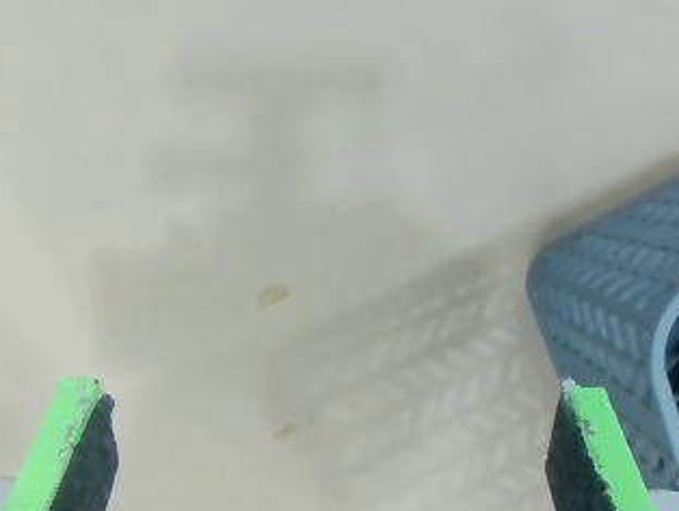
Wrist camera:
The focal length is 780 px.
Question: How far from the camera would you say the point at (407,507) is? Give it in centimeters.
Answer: About 34.6 centimeters

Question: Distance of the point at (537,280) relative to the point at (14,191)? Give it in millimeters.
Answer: About 221 millimeters

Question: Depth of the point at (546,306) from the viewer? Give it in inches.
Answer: About 12.6 inches

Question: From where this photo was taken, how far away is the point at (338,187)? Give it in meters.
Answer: About 0.319 meters

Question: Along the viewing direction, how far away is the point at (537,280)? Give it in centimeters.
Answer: About 32.6 centimeters

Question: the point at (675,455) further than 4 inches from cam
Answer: Yes

